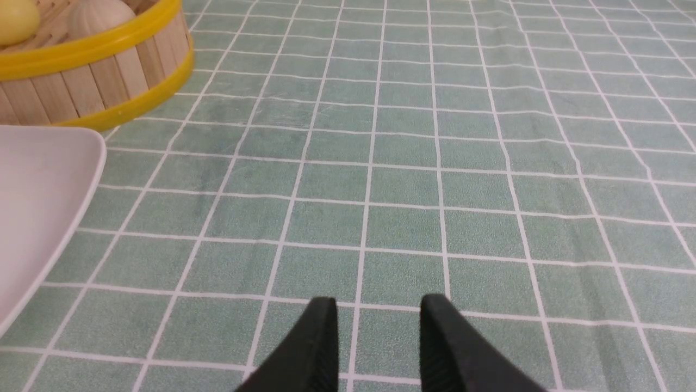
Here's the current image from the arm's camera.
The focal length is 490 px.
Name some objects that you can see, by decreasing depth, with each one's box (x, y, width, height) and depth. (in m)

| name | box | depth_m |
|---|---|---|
| yellow wooden basket | [0, 0, 194, 131] | 0.360 |
| white plate | [0, 125, 106, 211] | 0.320 |

